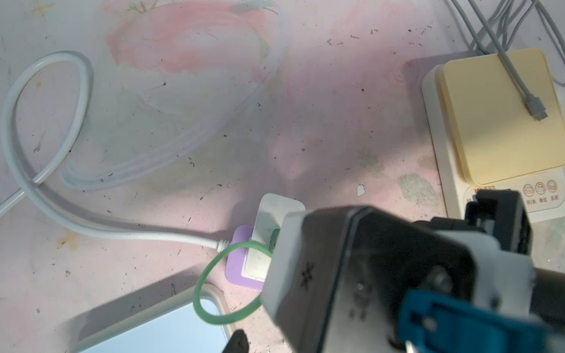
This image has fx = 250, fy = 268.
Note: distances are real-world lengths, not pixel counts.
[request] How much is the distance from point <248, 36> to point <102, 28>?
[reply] My estimate is 144 mm.
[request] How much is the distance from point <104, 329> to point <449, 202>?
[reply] My estimate is 351 mm.
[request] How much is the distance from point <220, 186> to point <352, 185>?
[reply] My estimate is 136 mm.
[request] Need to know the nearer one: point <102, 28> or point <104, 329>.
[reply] Point <104, 329>, I think.
